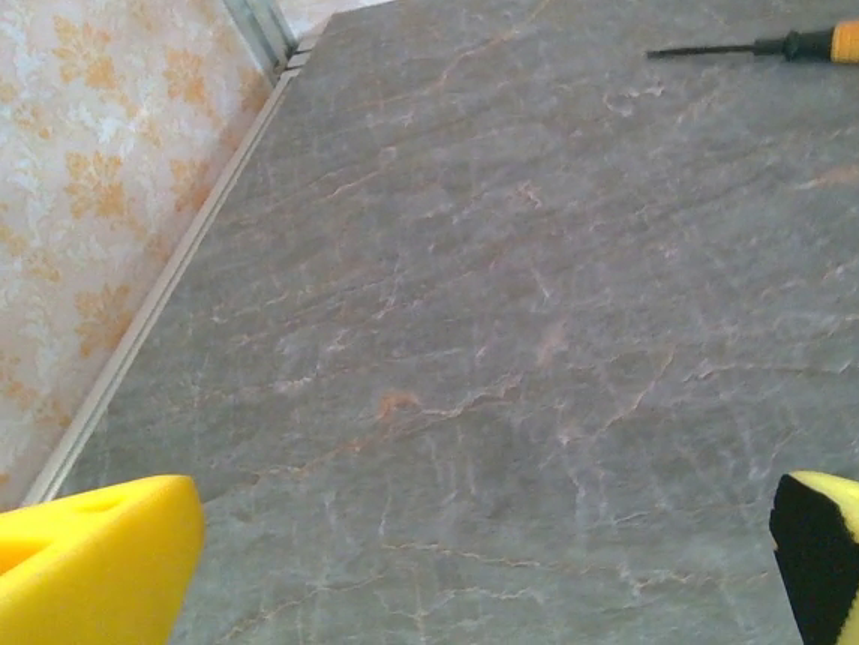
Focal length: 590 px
**Question:** Should the jaws be shifted right to match up with the orange-handled screwdriver at (840, 41)? Write 1 for yes and 0 for no.
**Answer:** 1

**Question:** The orange-handled screwdriver at (840, 41) — depth in centimeters? A rough figure will do. Number only.
**Answer:** 32

